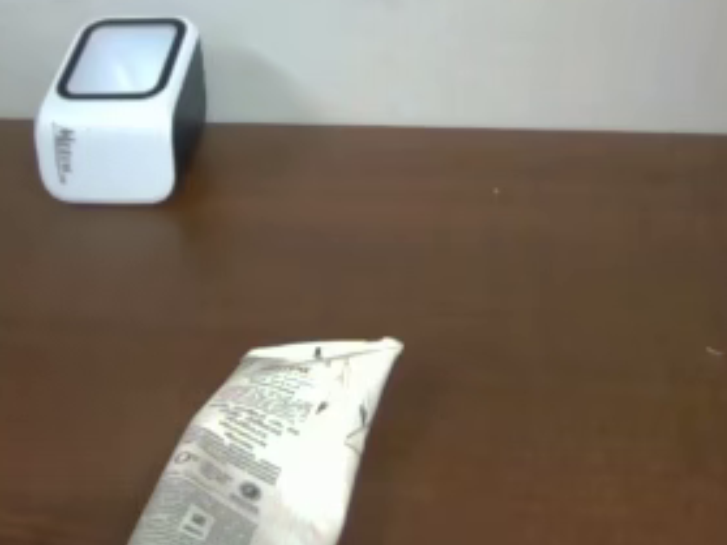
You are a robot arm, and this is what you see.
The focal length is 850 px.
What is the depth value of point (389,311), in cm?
about 43.3 centimeters
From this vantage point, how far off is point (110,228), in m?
about 0.515 meters
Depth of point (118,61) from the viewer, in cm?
about 54.9 centimeters
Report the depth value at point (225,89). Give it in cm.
about 63.7 centimeters
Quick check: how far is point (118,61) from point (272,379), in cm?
about 30.4 centimeters
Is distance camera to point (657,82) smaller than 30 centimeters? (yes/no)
no
